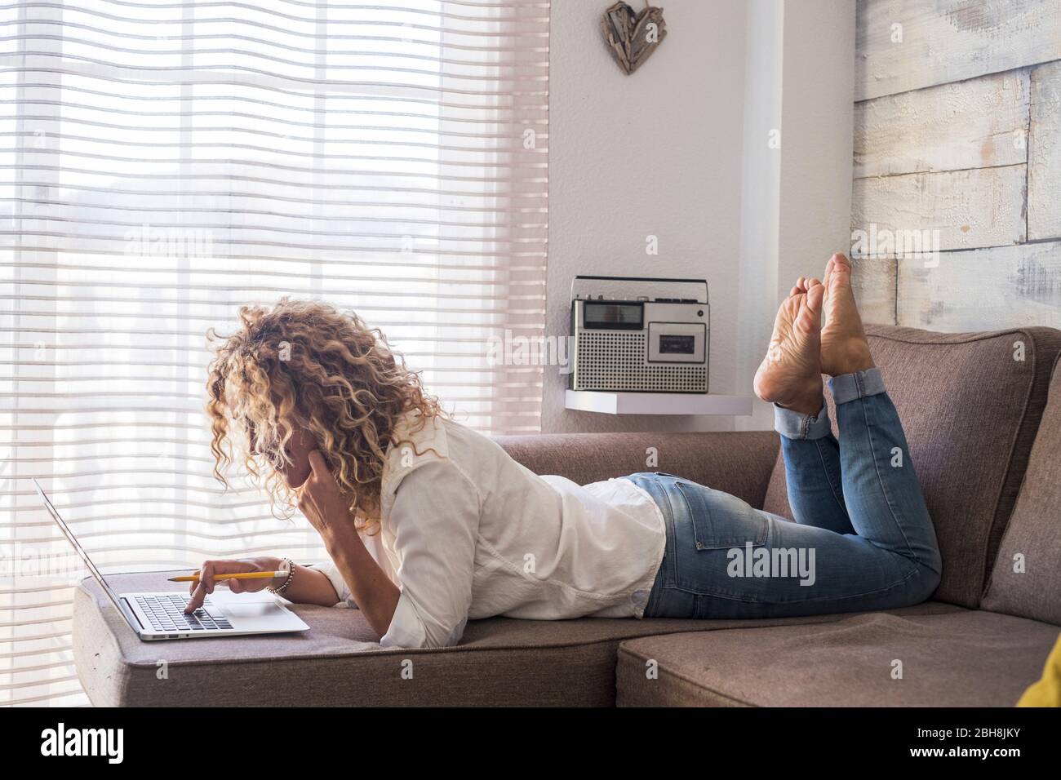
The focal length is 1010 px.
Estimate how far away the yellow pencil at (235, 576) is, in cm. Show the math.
Edges: (167, 580), (288, 574)
Physical span parallel to the image plane ≈ 19.5 cm
Apparent span = √((288 − 167)² + (580 − 574)²) = 121 px
Depth = focal length × physical span ÷ apparent span = 1010 × 19.5 ÷ 121 = 162.8 cm
